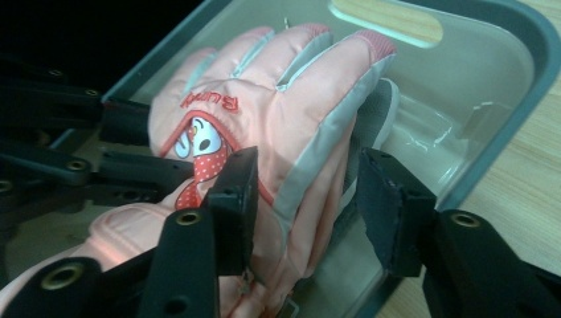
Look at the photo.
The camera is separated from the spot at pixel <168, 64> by 7.9 inches.
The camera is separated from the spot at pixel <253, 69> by 5.0 inches.
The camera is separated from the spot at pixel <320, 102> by 4.0 inches.
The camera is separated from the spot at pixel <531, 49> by 4.8 inches.
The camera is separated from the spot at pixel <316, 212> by 4.6 inches.
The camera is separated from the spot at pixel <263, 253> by 3.9 inches.
